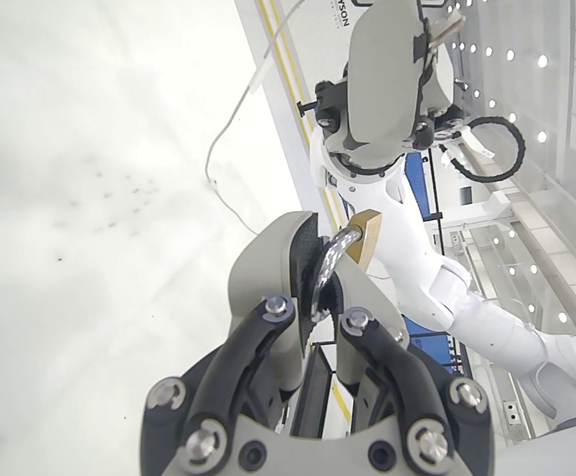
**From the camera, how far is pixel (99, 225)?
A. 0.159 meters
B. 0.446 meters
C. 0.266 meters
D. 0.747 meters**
C

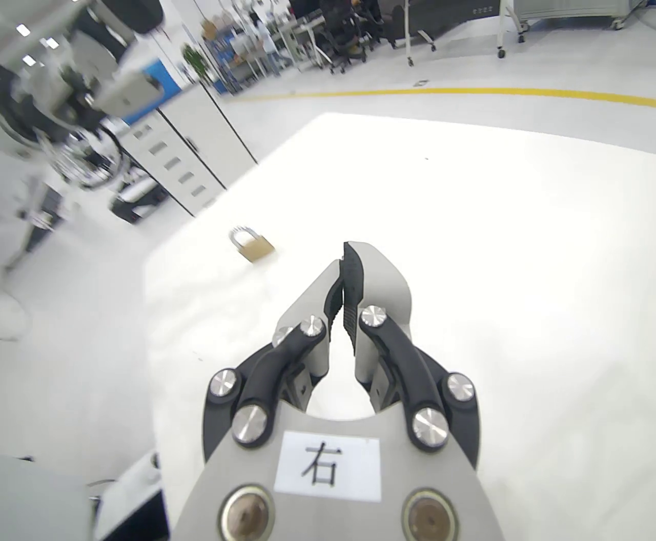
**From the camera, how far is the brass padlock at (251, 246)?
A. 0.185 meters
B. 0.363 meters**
B

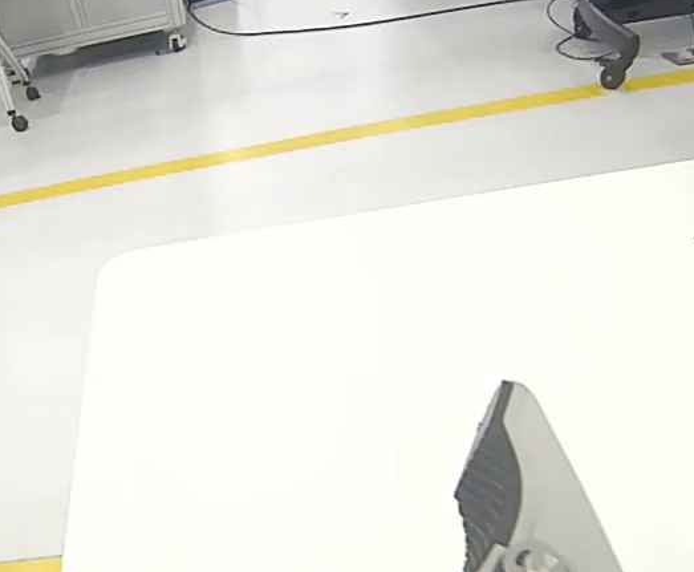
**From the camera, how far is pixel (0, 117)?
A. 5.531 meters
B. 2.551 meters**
B

